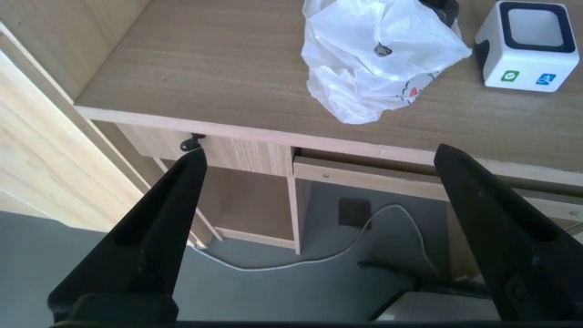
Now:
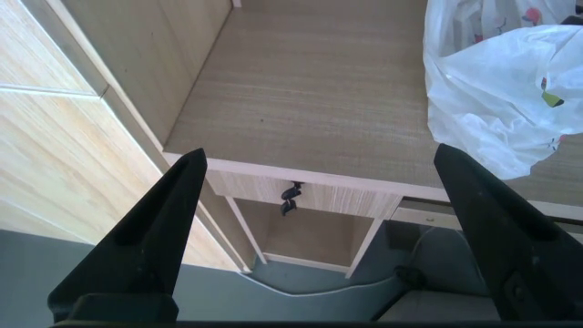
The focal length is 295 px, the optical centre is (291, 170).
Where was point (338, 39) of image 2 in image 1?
[251, 14]
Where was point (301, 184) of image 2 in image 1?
[203, 137]
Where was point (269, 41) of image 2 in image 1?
[188, 15]
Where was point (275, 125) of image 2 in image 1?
[176, 84]
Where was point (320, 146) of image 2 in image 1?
[210, 100]
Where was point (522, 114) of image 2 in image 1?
[364, 65]
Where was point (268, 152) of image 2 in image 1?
[164, 105]
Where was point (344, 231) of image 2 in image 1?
hidden
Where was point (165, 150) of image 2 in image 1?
[76, 104]
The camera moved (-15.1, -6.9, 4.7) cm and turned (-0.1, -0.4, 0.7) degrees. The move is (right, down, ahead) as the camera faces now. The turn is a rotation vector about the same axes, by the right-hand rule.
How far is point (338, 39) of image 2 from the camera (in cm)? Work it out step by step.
In image 1: (251, 14)
Lens distortion: small
With the camera's turn undone = (251, 14) rotated by (0.1, 0.4, -0.7) degrees = (251, 14)
Disparity in x = 251 − 338 = -87 px
Pixels from centre = 251 − 291 = -40 px
Depth = (focal length × move right − pixels from centre × move ahead) ÷ disparity = (295 × (-15.1) − (-40) × 4.7) ÷ (-87) = (-4454.5 − (-188)) ÷ (-87) = -4266.5 ÷ (-87) = 49.0 cm
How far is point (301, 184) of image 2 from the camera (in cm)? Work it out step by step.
In image 1: (203, 137)
Lens distortion: small
With the camera's turn undone = (203, 137) rotated by (0.1, 0.4, -0.7) degrees = (205, 138)
Disparity in x = 205 − 301 = -96 px
Pixels from centre = 205 − 291 = -86 px
Depth = (focal length × move right − pixels from centre × move ahead) ÷ disparity = (295 × (-15.1) − (-86) × 4.7) ÷ (-96) = (-4454.5 − (-404.2)) ÷ (-96) = -4050.3 ÷ (-96) = 42.2 cm
